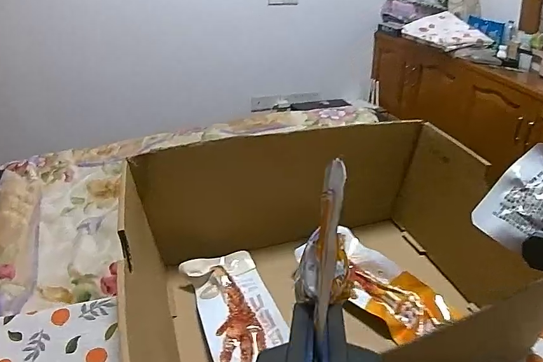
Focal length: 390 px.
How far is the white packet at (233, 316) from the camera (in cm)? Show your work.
Actual size: about 6.4 cm
Opposite edges: (202, 327), (274, 302)
Apparent size = sqrt((274 - 202)^2 + (327 - 302)^2) = 76 px
Distance = focal length * actual size / apparent size = 390 * 6.4 / 76 = 32.8 cm
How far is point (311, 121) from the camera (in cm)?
142.2
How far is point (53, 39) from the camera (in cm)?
141.3
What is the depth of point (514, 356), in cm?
28.7
